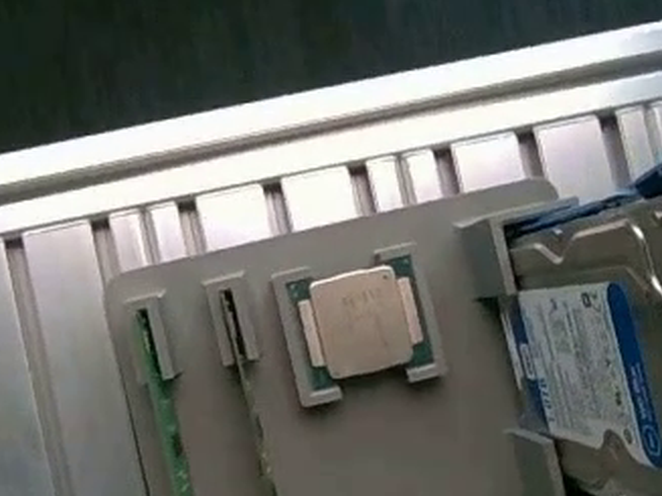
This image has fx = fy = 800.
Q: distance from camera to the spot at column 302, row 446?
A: 34.6 centimeters
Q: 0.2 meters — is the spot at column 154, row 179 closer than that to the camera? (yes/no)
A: no
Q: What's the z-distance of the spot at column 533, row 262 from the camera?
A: 31.0 centimeters
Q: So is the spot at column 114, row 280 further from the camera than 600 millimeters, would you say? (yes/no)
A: no
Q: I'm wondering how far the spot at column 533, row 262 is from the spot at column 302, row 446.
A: 12.5 centimeters
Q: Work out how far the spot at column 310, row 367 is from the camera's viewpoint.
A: 34.0 centimeters
